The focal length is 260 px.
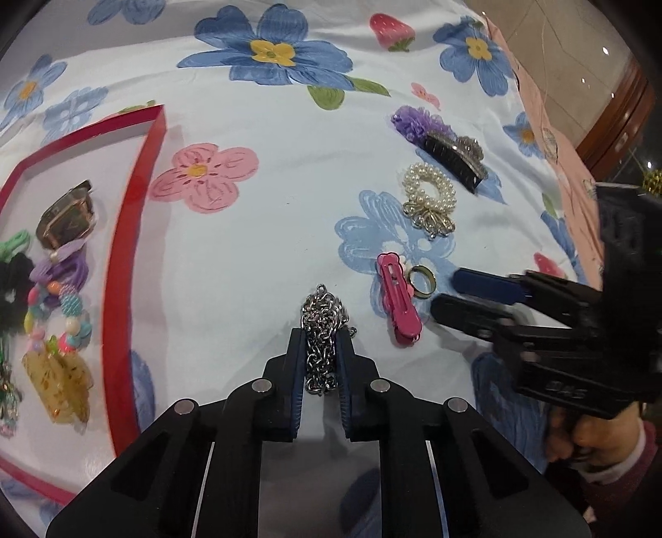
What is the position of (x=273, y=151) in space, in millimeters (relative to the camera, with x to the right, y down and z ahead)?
(-37, -99, 190)

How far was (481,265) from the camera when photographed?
0.191 meters

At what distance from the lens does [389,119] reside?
0.940ft

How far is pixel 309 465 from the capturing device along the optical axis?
92mm

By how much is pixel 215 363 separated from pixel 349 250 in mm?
103

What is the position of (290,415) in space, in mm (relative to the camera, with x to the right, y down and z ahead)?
(-9, 44, 70)

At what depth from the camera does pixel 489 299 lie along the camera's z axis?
0.150 metres

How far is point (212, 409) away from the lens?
6.9 cm

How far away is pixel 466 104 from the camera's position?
1.380 feet

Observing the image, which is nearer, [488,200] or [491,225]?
[491,225]

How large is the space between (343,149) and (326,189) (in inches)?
2.41

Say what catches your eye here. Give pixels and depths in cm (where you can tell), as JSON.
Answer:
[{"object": "purple hair tie", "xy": [68, 265]}, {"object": "silver chain", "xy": [322, 331]}, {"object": "gold ring", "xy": [422, 282]}, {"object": "purple scrunchie", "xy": [416, 120], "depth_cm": 26.4}, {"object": "flowered bedsheet", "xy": [257, 232], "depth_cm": 15.0}, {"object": "pink hair clip", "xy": [399, 300], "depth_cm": 14.4}]

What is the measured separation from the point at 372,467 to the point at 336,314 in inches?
3.27

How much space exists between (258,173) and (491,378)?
0.207 metres

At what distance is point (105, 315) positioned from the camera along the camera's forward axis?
8.0cm

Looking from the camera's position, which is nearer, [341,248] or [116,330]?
[116,330]

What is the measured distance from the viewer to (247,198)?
161 millimetres

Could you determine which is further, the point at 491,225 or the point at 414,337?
the point at 491,225
